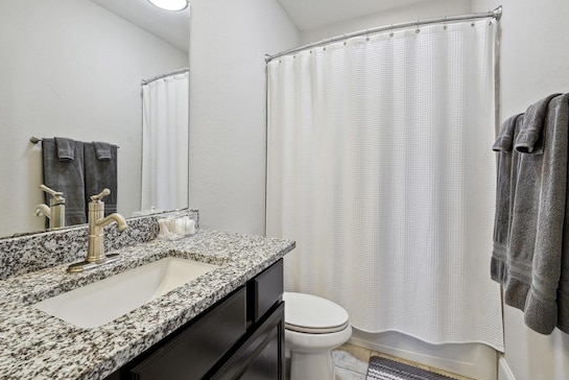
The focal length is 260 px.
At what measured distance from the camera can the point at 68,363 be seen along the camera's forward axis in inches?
15.0

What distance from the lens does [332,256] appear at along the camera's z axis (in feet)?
5.81

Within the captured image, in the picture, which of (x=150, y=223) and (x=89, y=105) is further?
(x=150, y=223)

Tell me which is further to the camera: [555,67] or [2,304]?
[555,67]

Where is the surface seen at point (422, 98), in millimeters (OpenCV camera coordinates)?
(803, -536, 1546)

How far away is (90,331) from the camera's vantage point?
463mm

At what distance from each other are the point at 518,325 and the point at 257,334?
123 centimetres

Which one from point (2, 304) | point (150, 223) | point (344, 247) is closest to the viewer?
point (2, 304)

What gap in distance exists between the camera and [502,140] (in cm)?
107

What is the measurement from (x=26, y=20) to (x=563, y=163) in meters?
1.59

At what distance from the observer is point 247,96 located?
168cm

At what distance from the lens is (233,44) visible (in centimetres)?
152

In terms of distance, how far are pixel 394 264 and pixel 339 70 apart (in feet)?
4.19

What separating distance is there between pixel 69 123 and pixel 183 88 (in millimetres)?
540

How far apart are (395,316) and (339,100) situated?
1.40 m

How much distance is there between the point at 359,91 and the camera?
5.46ft

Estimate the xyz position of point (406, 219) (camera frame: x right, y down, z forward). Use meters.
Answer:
(0.72, 0.17, 1.60)

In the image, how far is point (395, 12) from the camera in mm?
2068

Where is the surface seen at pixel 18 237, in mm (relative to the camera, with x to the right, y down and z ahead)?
(-739, 131, 715)

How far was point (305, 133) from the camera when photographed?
5.95 ft

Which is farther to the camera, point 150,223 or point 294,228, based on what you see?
point 294,228

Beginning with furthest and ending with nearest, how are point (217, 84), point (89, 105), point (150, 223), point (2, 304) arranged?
1. point (217, 84)
2. point (150, 223)
3. point (89, 105)
4. point (2, 304)

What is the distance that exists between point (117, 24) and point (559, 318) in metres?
1.76
